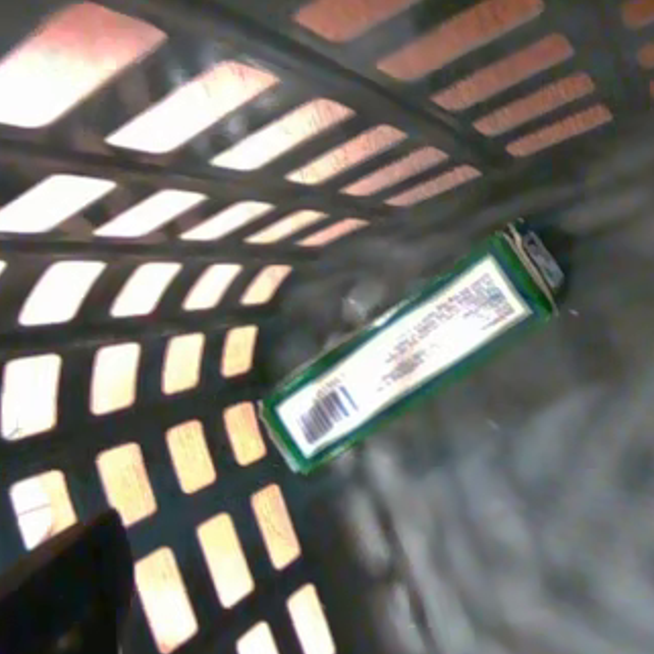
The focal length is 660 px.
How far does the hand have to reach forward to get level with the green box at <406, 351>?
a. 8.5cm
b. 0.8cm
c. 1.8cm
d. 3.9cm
a
